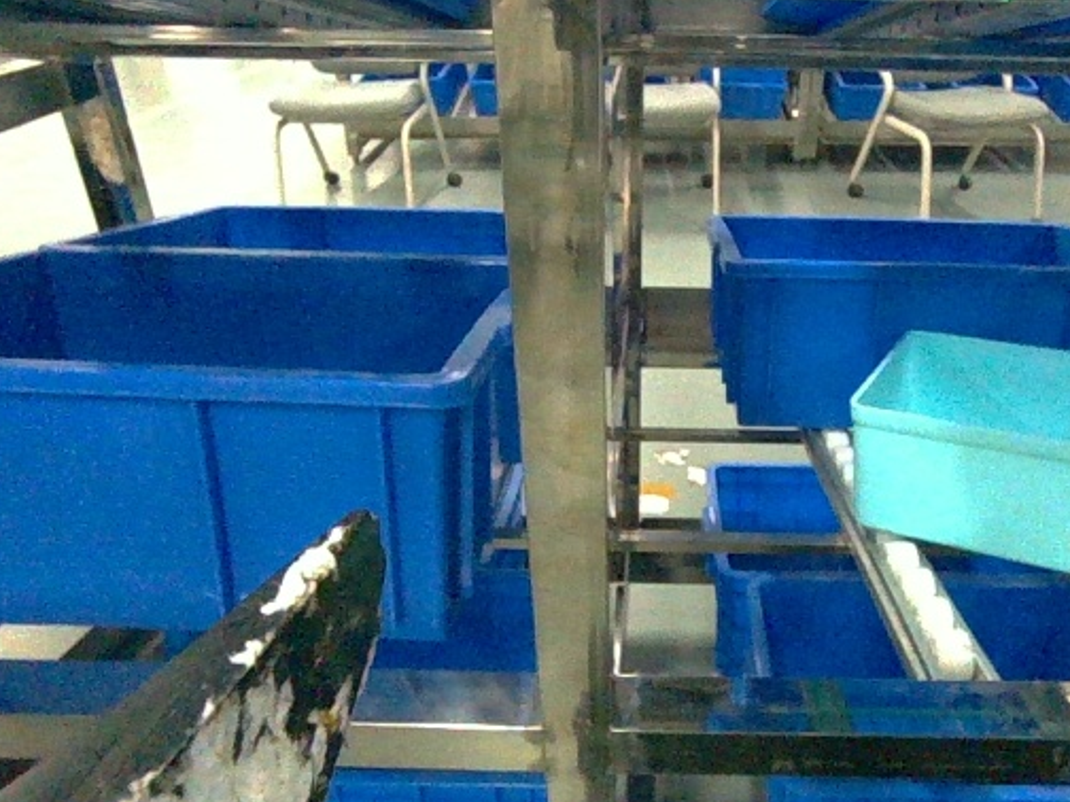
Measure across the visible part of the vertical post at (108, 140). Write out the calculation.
Real size ≈ 7.4 cm
Opposite edges: (74, 150), (130, 135)
Size in the image = √((130 − 74)² + (150 − 135)²) = 58 px
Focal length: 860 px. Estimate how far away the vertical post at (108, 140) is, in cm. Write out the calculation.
Depth = focal length × real size ÷ size in the image = 860 × 7.4 ÷ 58 = 109.7 cm
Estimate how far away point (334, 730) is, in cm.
8.6
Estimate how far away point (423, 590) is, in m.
0.50
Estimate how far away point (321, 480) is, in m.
0.47
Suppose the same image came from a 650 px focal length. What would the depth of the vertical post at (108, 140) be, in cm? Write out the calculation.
Depth = focal length × real size ÷ size in the image = 650 × 7.4 ÷ 58 = 82.9 cm
